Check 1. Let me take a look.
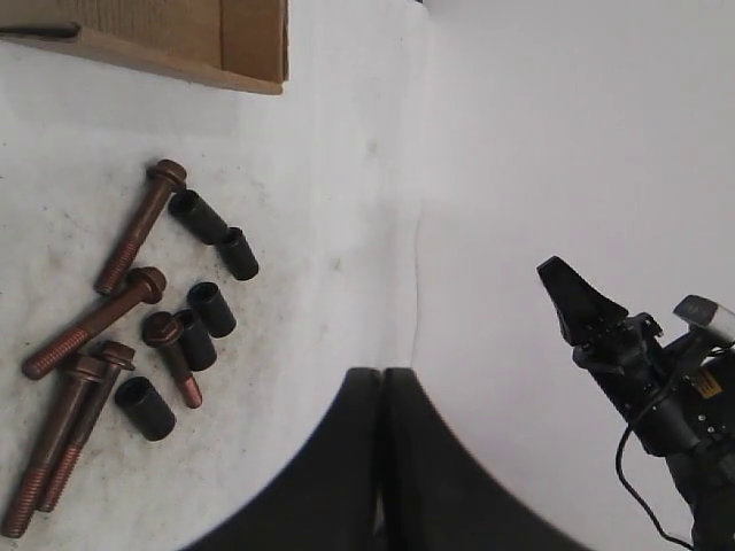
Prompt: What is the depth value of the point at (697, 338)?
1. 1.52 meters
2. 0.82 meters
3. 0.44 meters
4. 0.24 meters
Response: 3

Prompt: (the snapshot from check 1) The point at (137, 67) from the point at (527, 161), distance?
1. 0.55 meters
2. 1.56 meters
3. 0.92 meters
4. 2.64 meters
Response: 1

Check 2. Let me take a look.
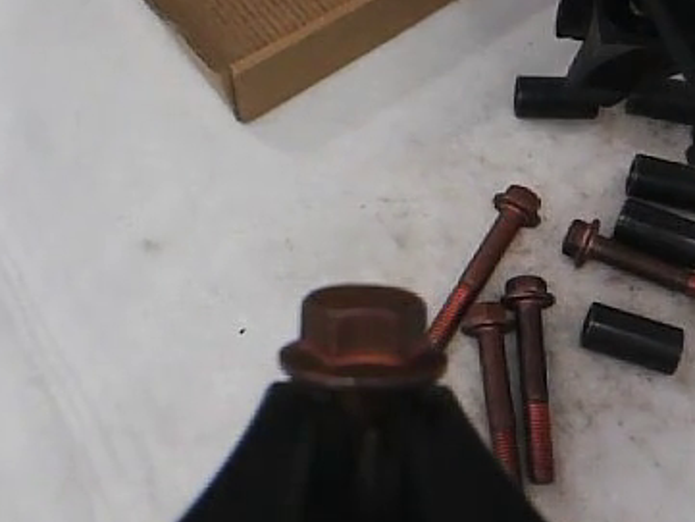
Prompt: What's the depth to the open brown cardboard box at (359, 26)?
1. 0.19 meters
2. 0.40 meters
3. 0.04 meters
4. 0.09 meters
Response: 2

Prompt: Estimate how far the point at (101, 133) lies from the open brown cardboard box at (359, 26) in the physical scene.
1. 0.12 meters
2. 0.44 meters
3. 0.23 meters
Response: 1

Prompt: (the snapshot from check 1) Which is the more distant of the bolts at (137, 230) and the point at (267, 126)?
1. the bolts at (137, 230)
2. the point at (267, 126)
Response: 2

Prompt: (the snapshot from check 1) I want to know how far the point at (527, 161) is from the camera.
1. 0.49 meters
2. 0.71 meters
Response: 2

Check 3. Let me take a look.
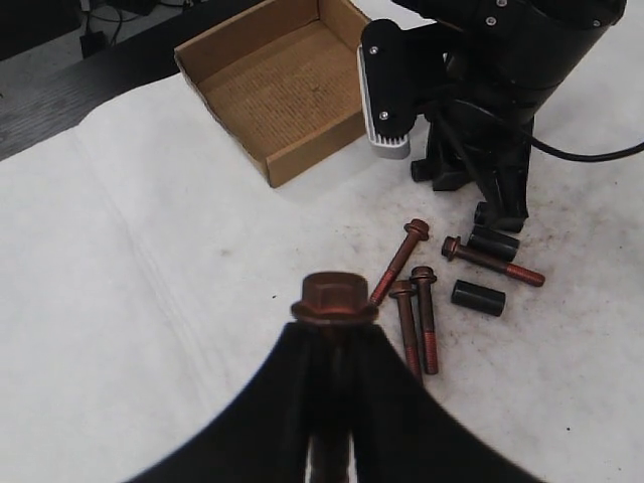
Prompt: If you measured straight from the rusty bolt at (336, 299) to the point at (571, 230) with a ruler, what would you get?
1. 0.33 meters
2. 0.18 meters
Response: 1

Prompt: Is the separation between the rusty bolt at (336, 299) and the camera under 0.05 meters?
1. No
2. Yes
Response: 1

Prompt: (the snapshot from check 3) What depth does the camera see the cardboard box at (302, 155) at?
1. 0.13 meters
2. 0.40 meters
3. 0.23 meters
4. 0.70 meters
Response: 2

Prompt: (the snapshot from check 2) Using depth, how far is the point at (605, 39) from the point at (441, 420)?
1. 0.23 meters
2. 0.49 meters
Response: 1

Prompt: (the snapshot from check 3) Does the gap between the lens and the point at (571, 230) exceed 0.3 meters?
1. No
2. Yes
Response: 2

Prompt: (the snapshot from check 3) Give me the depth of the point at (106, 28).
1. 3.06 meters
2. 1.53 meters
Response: 2

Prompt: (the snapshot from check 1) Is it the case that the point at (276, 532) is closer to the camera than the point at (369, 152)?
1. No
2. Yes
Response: 2

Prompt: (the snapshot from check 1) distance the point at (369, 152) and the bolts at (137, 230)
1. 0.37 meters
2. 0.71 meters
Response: 1

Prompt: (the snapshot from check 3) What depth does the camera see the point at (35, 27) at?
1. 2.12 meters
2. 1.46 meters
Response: 2

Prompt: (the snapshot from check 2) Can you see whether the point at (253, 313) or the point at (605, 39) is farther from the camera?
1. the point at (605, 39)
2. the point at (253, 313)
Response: 2

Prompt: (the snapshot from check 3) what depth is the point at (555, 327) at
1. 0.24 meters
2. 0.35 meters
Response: 2

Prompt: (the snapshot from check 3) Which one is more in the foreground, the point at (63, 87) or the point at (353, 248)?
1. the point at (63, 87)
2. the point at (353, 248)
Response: 2

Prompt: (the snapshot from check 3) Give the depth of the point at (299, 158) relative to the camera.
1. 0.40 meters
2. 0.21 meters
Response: 1

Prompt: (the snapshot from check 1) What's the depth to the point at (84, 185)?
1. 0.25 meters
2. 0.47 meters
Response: 1

